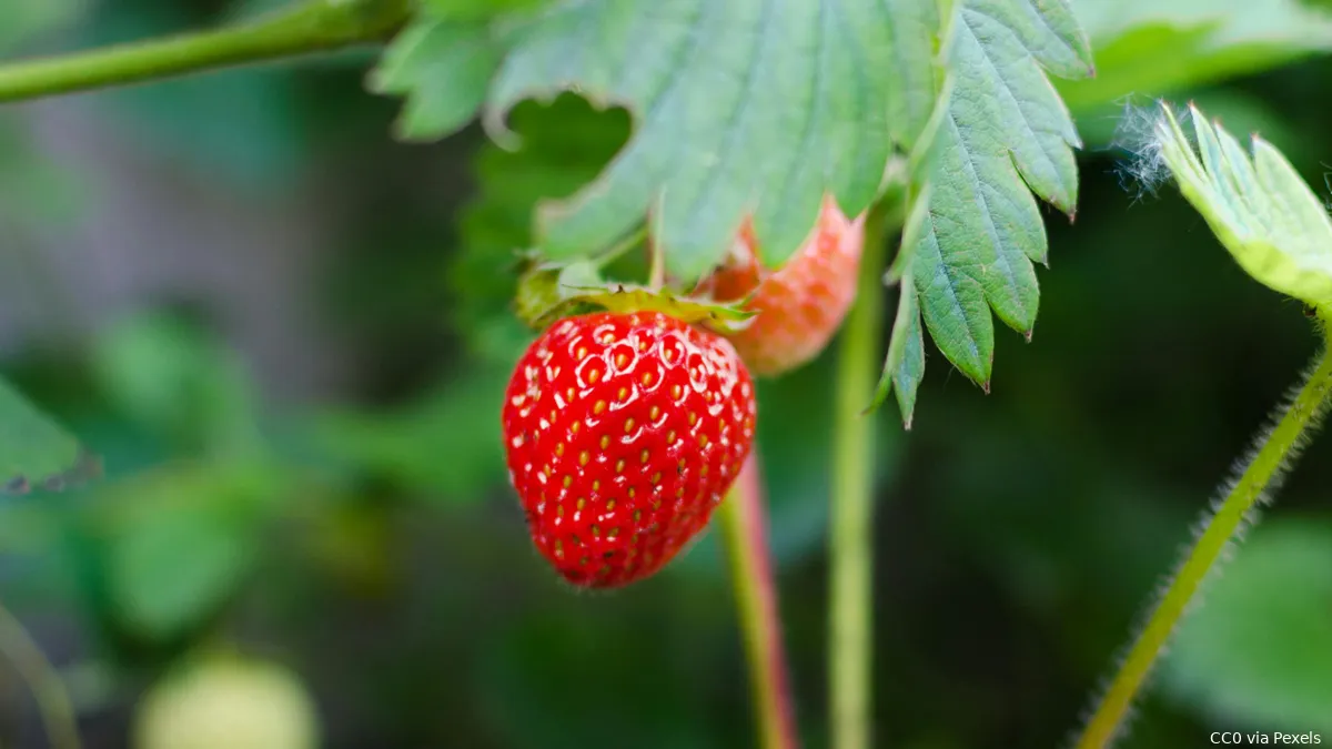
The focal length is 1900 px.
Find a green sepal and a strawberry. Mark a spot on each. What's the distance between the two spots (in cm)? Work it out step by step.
Green sepal: pixel (599, 295), depth ≈ 19.1 cm
Strawberry: pixel (625, 439), depth ≈ 18.8 cm
Gap in the image plane ≈ 1.5 cm
Depth gap = 19.1 − 18.8 = 0.3 cm
Straight-line distance = √(gap in the image plane² + depth gap²) = √(1.5² + 0.3²) = 1.5 cm
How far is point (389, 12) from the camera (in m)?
0.190
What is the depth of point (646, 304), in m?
0.193
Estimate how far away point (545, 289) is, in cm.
19.7
